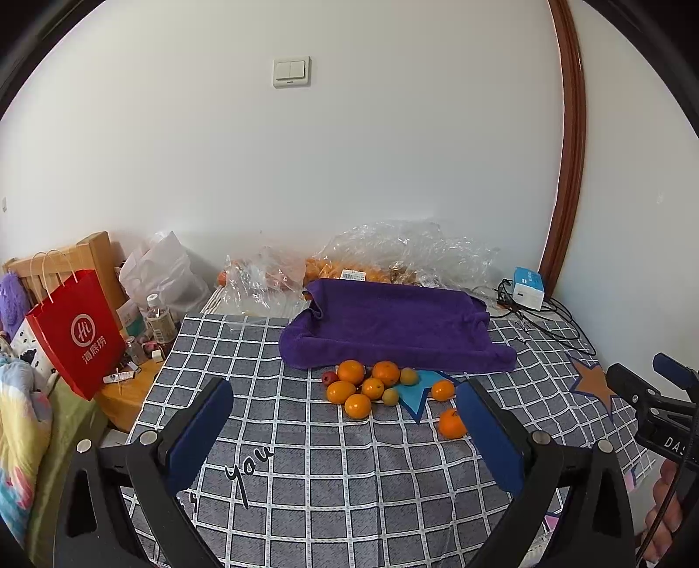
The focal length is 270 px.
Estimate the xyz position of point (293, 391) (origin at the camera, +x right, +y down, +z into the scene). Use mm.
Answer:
(-74, 124, 361)

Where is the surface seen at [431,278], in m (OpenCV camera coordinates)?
(0.198, -0.057, 0.598)

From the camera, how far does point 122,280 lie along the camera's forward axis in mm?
471

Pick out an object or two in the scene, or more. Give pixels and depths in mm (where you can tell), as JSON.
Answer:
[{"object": "red paper bag", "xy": [74, 332]}, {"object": "purple towel", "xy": [393, 323], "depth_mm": 504}]

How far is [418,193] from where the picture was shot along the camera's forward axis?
617 mm

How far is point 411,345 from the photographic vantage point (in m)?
0.455

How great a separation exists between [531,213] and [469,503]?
0.760 m

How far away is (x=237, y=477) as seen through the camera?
242 millimetres

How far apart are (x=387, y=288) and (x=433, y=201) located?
0.270 m

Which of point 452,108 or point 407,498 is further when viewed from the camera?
point 452,108

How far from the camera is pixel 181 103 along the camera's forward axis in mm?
456

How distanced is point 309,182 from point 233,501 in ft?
2.097

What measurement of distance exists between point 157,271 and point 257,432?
18.61 inches

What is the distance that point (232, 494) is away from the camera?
0.223m

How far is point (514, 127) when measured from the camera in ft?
1.641

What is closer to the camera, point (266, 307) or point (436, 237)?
point (266, 307)

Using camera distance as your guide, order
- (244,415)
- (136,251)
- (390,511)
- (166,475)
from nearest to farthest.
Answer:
1. (166,475)
2. (390,511)
3. (244,415)
4. (136,251)

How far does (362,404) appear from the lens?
32.5 centimetres
